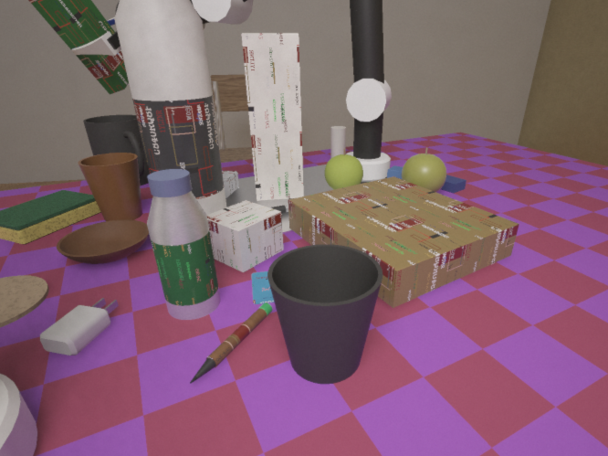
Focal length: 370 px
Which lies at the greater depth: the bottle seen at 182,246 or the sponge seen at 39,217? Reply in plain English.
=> The sponge, it's more distant.
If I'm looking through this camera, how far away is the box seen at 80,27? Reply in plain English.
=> It's 70.1 cm away.
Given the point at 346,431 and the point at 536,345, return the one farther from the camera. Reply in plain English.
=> The more distant is the point at 536,345.
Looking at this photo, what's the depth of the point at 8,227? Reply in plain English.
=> I'd estimate 45.7 cm.
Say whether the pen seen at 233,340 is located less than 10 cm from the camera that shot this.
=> No.
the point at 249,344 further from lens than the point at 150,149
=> No.
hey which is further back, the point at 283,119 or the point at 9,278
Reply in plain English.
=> The point at 283,119 is farther.
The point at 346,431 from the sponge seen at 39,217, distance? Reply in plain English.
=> approx 45.2 cm
